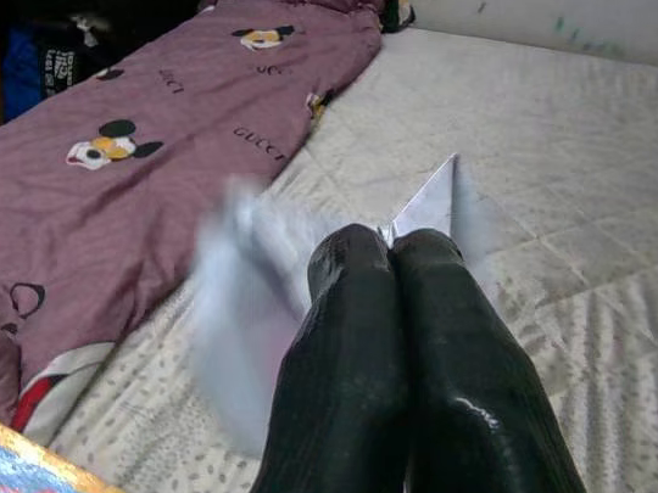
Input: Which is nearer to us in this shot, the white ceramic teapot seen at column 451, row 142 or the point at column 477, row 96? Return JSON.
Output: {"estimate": null}
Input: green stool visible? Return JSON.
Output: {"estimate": false}
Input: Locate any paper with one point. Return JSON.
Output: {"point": [433, 199]}
